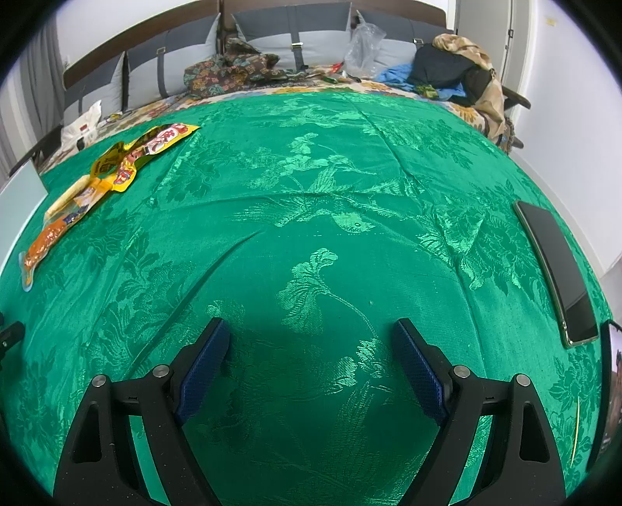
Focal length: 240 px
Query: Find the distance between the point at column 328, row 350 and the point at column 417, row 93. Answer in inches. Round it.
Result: 40
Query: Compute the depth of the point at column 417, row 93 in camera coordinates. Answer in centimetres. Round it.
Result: 71
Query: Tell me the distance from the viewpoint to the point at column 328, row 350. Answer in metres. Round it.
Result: 0.11
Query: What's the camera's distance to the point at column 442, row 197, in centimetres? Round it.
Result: 18
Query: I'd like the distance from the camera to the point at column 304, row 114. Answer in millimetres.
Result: 308
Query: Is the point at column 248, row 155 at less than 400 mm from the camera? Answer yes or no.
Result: yes
